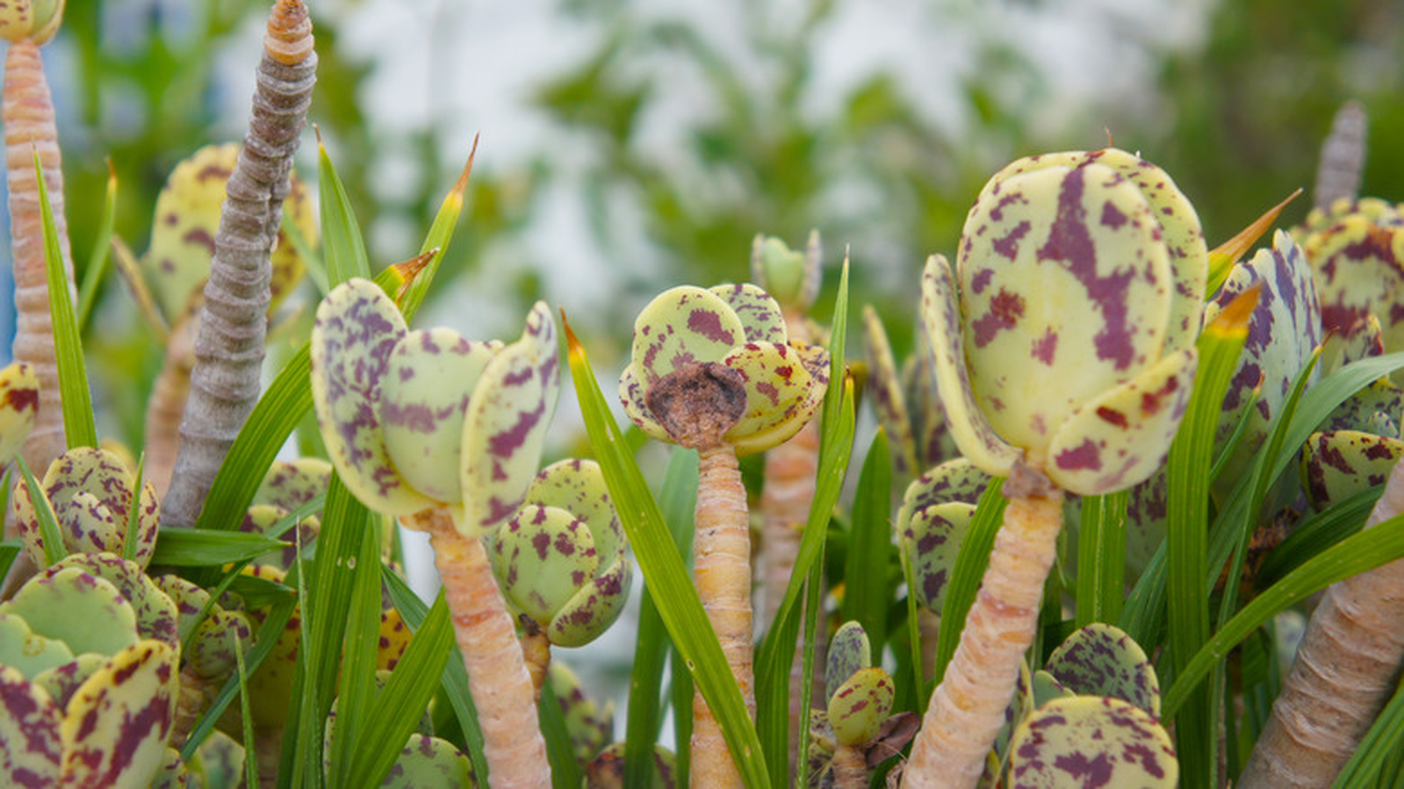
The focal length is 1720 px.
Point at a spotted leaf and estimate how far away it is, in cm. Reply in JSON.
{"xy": [359, 393], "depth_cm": 47.1}
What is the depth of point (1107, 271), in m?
0.465
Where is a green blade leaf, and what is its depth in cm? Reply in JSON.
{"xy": [63, 332], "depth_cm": 63.9}
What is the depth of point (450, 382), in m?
0.468
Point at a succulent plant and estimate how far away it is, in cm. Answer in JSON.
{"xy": [445, 471], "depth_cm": 46.4}
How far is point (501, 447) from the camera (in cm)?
45.6
